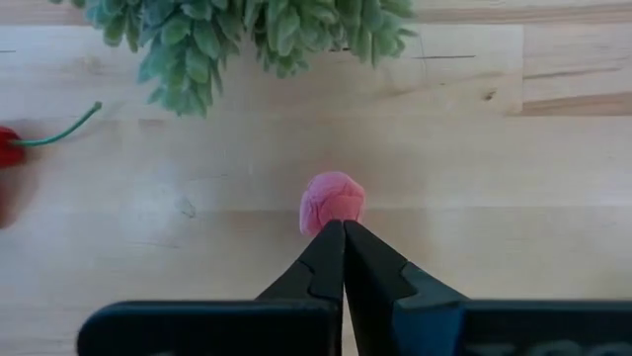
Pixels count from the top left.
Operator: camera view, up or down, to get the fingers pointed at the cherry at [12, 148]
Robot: up
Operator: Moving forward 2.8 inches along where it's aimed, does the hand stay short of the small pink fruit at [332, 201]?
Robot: nope
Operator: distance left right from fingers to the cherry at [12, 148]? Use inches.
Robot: left: 6.1 inches
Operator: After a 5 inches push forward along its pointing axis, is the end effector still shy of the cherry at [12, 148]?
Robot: nope
